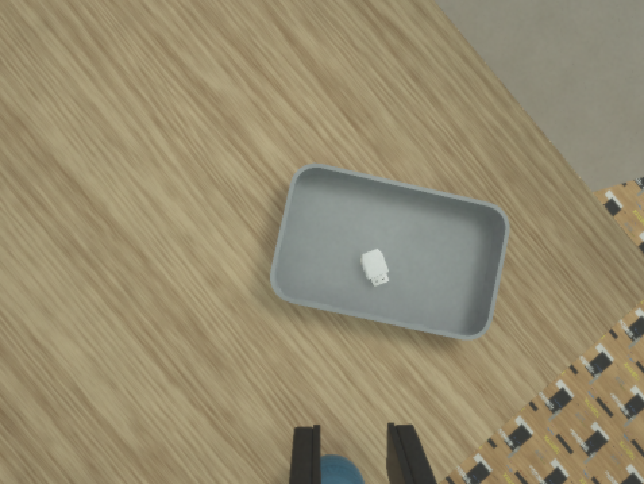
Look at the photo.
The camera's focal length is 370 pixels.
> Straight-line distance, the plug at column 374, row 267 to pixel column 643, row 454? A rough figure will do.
119 centimetres
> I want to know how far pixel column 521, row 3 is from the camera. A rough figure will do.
67 centimetres
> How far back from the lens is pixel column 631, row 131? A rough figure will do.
65 centimetres
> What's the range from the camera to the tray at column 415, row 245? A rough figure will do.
37 centimetres
